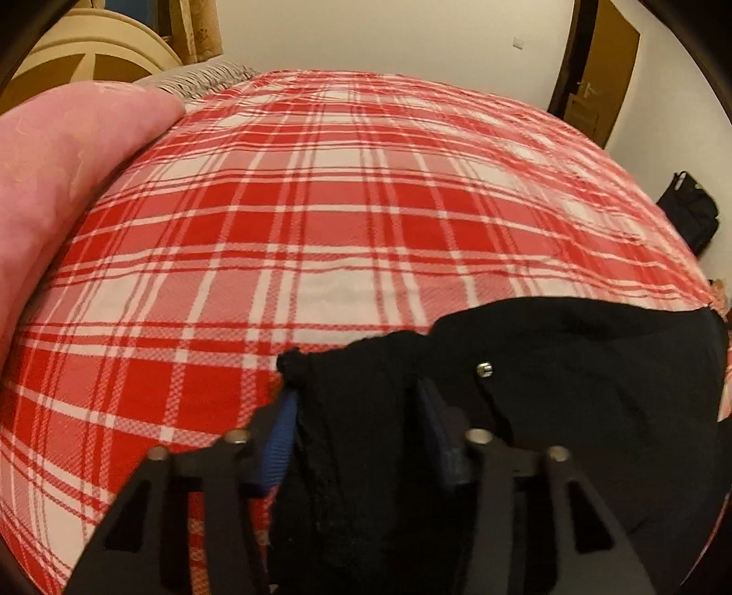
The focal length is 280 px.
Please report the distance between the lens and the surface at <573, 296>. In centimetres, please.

approximately 17.1 centimetres

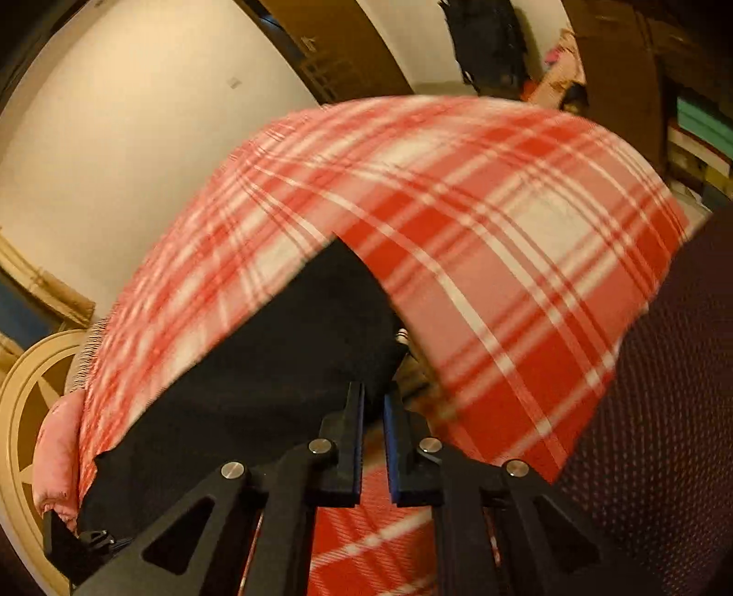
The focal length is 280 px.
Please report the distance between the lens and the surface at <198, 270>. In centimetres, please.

approximately 41.5 centimetres

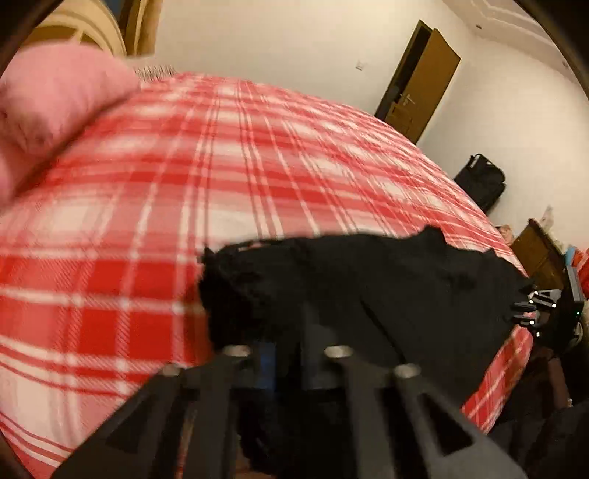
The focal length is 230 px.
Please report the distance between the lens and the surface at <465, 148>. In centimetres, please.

approximately 187.3 centimetres

